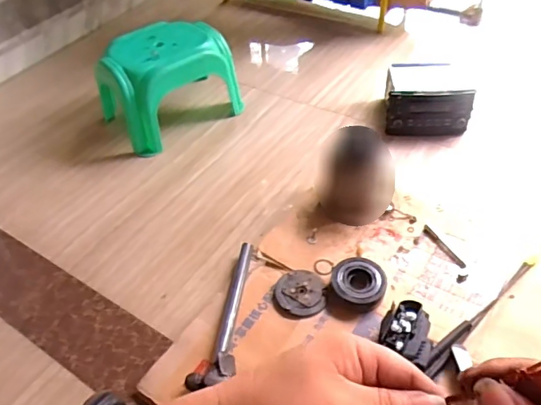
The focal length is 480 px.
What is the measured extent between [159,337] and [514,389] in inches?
30.71

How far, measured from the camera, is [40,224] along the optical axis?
3.921 feet

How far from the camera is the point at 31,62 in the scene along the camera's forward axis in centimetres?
193.6

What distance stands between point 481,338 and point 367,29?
4.265 feet

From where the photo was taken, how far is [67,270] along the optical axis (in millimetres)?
1084

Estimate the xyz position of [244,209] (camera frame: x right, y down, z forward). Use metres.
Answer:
(-0.064, 0.018, 1.165)

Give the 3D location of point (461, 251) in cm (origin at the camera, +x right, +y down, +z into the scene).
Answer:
(39.9, 10.2, 102.4)

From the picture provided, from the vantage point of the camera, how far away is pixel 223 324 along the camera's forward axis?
924 mm

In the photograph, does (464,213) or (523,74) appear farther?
(523,74)

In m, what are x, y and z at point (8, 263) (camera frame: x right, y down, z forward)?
(-0.632, 0.146, 1.134)

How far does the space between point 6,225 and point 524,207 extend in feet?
4.121

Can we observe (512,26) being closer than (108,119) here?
No

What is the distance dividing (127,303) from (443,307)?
0.632 m

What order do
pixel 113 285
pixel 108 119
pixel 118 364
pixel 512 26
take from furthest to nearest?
pixel 512 26 → pixel 108 119 → pixel 113 285 → pixel 118 364

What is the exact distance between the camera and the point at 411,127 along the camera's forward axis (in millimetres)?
1322

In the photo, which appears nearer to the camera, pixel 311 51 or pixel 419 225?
pixel 419 225

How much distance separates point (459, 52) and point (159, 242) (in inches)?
43.98

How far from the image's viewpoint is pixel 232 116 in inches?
59.42

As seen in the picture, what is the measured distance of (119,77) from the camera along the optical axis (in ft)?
4.150

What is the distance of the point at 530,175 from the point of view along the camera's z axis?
1.199m

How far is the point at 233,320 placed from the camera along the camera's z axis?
915mm

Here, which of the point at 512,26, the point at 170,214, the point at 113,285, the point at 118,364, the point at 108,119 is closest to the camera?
the point at 118,364

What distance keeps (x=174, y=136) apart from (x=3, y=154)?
544 mm
